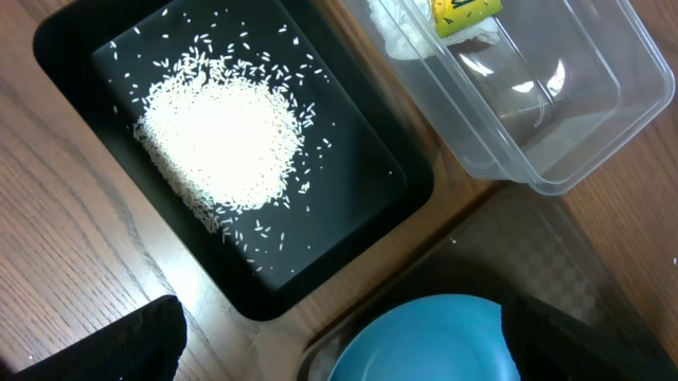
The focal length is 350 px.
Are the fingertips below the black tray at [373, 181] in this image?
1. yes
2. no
1
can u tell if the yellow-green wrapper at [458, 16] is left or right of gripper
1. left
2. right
2
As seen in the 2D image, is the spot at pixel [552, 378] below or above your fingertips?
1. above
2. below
2
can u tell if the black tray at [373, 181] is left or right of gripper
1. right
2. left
1
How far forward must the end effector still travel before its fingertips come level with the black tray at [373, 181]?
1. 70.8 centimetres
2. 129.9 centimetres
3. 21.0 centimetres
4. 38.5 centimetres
3
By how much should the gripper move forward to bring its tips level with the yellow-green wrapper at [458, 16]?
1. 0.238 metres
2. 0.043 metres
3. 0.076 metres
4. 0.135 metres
1
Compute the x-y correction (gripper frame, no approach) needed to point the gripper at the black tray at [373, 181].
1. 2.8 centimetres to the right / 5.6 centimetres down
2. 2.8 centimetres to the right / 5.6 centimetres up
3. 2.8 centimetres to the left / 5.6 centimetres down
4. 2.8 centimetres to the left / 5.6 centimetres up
1
